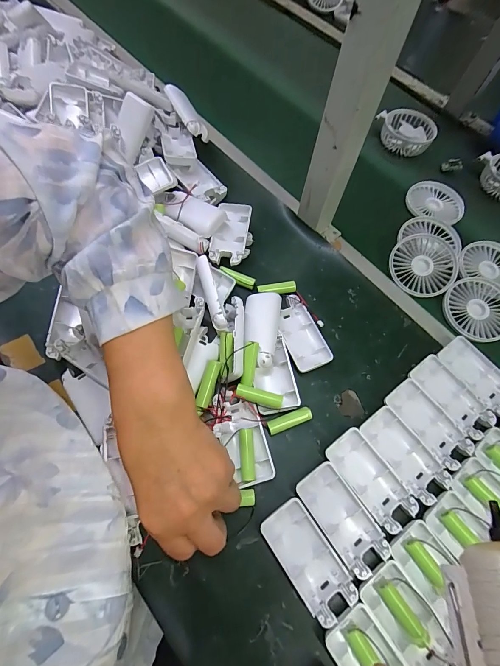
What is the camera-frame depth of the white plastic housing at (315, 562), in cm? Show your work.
Edges: (267, 518), (336, 623)
Actual size across the line of sight ≈ 11.6 cm
Apparent size = √((336 - 267)² + (623 - 518)²) = 126 px
Focal length ≈ 320 px
Distance = focal length · actual size / apparent size = 320 · 11.6 / 126 = 29.5 cm
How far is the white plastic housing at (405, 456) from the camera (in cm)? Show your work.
Edges: (365, 421), (436, 500)
Actual size across the line of sight ≈ 11.1 cm
Apparent size = √((436 - 365)² + (500 - 421)²) = 106 px
Distance = focal length · actual size / apparent size = 320 · 11.1 / 106 = 33.5 cm
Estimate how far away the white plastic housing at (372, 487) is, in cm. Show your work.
Edges: (332, 443), (402, 529)
Actual size across the line of sight ≈ 11.2 cm
Apparent size = √((402 - 332)² + (529 - 443)²) = 111 px
Distance = focal length · actual size / apparent size = 320 · 11.2 / 111 = 32.3 cm
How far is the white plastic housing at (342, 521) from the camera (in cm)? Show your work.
Edges: (302, 479), (371, 575)
Actual size across the line of sight ≈ 11.4 cm
Apparent size = √((371 - 302)² + (575 - 479)²) = 118 px
Distance = focal length · actual size / apparent size = 320 · 11.4 / 118 = 30.9 cm
